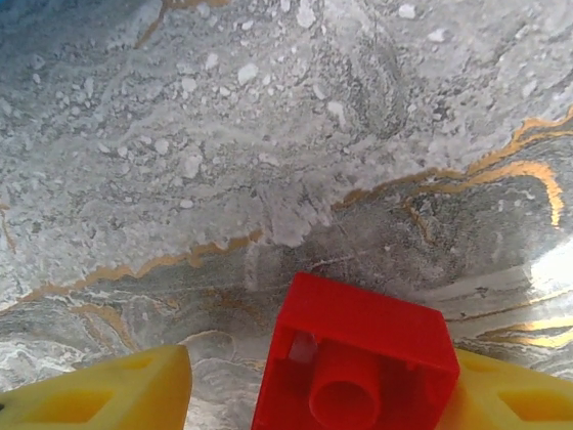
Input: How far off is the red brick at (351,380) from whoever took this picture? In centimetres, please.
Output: About 6.6cm.
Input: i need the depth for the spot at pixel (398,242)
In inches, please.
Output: Somewhere near 3.3in.
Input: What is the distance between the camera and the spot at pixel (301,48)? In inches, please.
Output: Somewhere near 3.0in.
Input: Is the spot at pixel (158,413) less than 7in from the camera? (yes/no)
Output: yes
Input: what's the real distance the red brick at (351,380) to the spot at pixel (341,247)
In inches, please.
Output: Approximately 1.1in.
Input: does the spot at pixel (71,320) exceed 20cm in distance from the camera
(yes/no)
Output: no
